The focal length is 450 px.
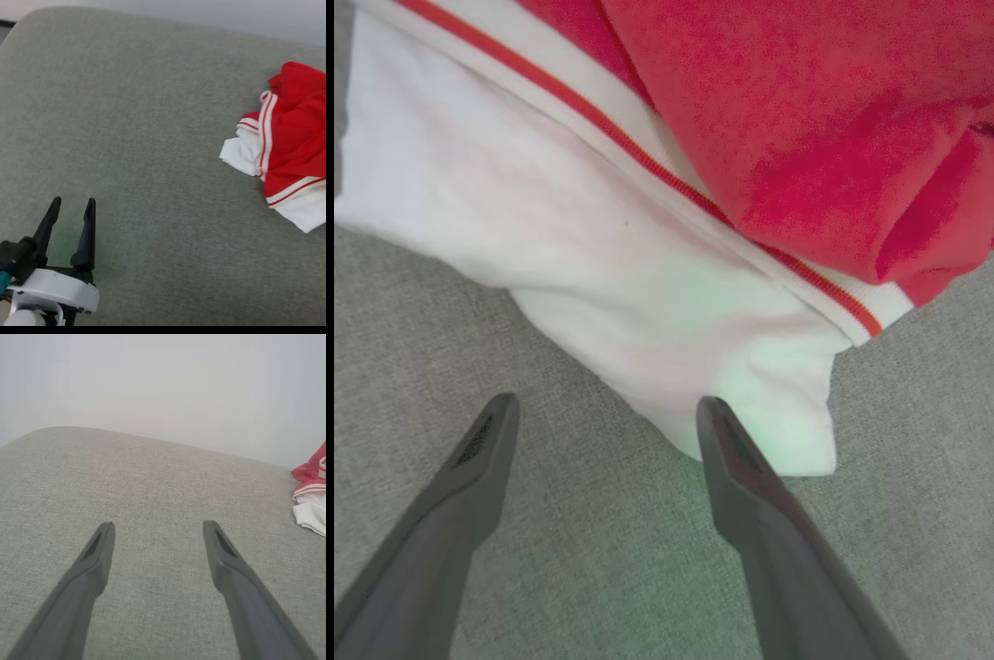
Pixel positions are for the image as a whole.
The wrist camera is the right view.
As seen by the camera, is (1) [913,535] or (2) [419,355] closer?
(2) [419,355]

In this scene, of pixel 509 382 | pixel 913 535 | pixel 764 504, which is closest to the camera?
pixel 764 504

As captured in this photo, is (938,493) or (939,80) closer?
(939,80)

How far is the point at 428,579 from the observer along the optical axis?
6.4cm

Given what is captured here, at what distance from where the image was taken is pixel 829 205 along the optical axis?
9.9cm

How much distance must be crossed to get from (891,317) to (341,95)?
155 millimetres

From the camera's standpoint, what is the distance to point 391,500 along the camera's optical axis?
0.102 meters

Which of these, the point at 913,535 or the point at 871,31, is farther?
the point at 913,535

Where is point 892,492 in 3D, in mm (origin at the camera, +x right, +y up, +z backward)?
(72, -52, -155)

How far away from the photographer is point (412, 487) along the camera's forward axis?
0.104 meters

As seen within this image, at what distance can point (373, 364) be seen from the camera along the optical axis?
0.335 ft

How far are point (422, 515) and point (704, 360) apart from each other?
0.225 feet

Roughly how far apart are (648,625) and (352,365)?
103 mm

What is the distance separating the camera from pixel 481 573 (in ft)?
0.354

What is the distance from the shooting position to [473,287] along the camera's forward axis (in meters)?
0.111

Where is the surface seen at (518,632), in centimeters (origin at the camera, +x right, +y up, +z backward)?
(-3.7, -7.7, -11.0)

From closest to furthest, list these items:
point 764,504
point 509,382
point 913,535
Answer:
1. point 764,504
2. point 509,382
3. point 913,535

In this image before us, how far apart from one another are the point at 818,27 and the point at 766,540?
89 millimetres

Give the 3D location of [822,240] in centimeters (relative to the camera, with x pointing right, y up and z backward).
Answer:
(3.3, 1.9, -10.0)

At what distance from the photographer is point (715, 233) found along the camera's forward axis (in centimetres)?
11.9

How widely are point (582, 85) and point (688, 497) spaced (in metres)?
0.111

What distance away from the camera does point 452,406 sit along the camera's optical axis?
10.8cm

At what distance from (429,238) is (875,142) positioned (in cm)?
9.4
